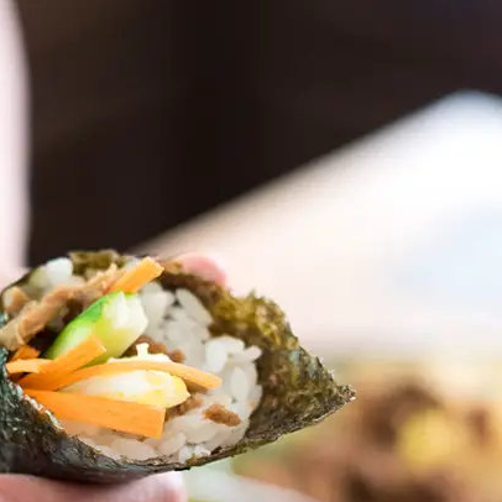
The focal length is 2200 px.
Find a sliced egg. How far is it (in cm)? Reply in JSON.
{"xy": [136, 388], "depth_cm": 49.9}
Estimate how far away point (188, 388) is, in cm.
51.2
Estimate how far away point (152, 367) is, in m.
0.50
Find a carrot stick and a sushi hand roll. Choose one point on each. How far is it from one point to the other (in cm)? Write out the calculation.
Carrot stick: pixel (146, 367), depth ≈ 50.3 cm
Sushi hand roll: pixel (119, 377), depth ≈ 50.0 cm
Offset across the image ≈ 0.7 cm
Depth offset = 50.3 - 50.0 = 0.3 cm
Straight-line distance = sqrt(offset across the image^2 + depth offset^2) = sqrt(0.7^2 + 0.3^2) = 0.8 cm
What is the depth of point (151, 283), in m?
0.53
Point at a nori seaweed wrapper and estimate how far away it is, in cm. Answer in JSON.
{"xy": [45, 448], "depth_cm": 50.2}
